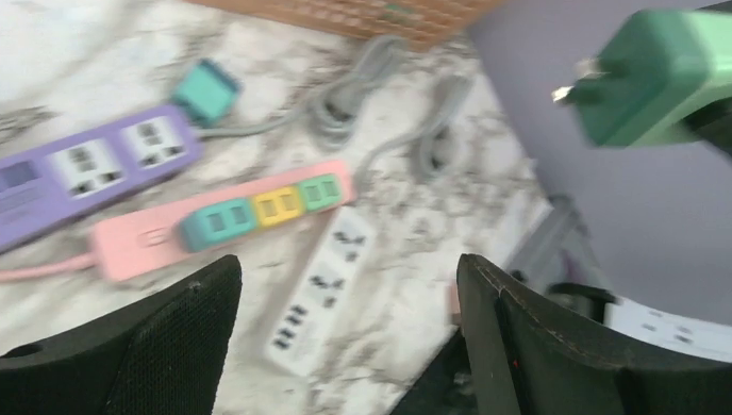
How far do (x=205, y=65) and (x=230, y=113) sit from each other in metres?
0.049

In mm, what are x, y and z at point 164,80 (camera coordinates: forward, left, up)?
(389, 170, 107)

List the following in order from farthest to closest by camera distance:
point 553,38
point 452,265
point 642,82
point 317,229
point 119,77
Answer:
point 553,38 > point 452,265 > point 317,229 > point 119,77 > point 642,82

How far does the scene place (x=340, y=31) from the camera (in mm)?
519

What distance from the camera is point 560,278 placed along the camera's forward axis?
2.316 feet

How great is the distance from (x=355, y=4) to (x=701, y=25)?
393 mm

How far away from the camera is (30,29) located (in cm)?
33.5

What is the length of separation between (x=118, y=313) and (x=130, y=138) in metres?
0.276

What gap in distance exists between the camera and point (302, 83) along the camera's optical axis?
481 mm

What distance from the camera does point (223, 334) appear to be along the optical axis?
13.2cm

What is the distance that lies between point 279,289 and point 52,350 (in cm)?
34.6

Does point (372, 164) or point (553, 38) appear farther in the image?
point (553, 38)

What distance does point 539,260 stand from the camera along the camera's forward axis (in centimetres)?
68.0

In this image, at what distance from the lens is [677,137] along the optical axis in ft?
0.503

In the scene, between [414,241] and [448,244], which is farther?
[448,244]

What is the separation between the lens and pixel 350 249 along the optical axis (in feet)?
1.433

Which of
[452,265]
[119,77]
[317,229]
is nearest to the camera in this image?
[119,77]

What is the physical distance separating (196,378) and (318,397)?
1.097 ft

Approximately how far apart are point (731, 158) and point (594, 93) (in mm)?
58

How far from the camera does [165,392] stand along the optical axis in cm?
9.3

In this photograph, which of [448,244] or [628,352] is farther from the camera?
[448,244]

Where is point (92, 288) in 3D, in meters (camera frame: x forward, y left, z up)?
(0.325, 0.193, -0.057)

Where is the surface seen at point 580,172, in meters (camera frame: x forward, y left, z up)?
(0.744, -0.350, 0.056)
